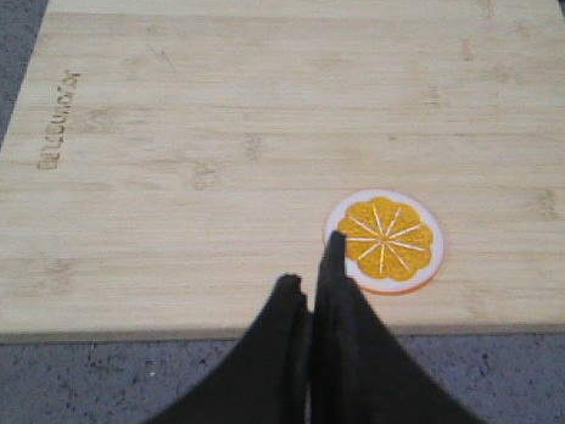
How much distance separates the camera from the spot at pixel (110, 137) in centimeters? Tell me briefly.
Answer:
About 32.4 cm.
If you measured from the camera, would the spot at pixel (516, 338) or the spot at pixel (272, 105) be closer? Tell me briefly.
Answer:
the spot at pixel (516, 338)
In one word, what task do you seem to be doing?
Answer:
Grasping
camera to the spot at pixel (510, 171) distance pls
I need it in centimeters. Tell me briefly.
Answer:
Roughly 31.1 cm.
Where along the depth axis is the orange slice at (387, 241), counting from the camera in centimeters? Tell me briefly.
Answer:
28.4 cm, roughly.
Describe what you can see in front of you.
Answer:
A pale wooden board with some lettering near its left side lies on a dark speckled surface. A round orange-and-white piece that looks like a citrus slice sits on the board toward the lower right. Dark gripper fingers reach up from the bottom of the view, close to the slice.
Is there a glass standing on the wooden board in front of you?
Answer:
No, there is no glass on the board.
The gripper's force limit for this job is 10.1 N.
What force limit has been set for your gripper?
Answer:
10.1 N
